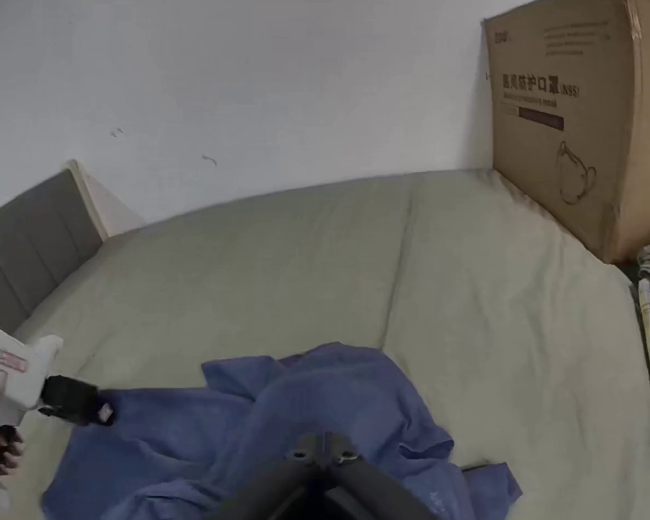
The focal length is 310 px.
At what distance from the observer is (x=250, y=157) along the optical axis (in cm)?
97.5

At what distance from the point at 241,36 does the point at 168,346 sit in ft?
2.890

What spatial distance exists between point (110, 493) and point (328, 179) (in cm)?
95.8

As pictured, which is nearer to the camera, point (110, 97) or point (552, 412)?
point (552, 412)

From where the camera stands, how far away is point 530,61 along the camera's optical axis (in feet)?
1.774

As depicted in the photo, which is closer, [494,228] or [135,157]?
[494,228]

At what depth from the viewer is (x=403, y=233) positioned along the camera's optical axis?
593mm

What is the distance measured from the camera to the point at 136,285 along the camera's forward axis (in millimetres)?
634

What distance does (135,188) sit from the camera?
1.041 metres

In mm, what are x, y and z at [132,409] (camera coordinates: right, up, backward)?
(-237, -173, -302)

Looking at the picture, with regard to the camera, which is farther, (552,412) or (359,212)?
(359,212)

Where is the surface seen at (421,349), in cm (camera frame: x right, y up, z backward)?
(11.1, -10.0, -33.6)

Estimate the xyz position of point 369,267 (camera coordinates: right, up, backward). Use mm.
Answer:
(72, -11, -509)

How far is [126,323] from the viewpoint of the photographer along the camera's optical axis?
500 millimetres

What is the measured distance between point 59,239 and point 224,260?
78.6 cm

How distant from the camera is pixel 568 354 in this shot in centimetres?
27.7

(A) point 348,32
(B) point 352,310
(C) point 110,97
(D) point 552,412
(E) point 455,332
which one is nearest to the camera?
(D) point 552,412

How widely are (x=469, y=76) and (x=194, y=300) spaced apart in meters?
0.957

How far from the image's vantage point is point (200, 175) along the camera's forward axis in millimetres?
1013

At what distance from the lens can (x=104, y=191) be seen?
104.8 centimetres

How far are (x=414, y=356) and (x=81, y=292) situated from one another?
86.6 centimetres

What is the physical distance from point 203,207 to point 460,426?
1.059 m

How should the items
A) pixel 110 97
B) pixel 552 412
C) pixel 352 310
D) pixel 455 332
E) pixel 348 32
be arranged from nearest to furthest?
pixel 552 412
pixel 455 332
pixel 352 310
pixel 348 32
pixel 110 97
